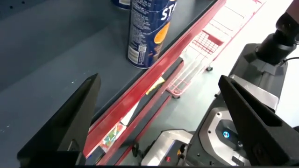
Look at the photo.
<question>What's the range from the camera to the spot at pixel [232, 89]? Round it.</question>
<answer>About 11 cm.</answer>
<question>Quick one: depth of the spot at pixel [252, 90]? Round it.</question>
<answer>About 44 cm.</answer>
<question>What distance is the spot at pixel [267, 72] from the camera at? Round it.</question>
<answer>About 49 cm.</answer>
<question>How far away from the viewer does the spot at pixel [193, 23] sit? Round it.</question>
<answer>About 41 cm.</answer>
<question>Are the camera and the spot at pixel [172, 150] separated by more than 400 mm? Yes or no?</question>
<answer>Yes.</answer>
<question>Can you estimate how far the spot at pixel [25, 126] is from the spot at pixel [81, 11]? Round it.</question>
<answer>About 27 cm.</answer>
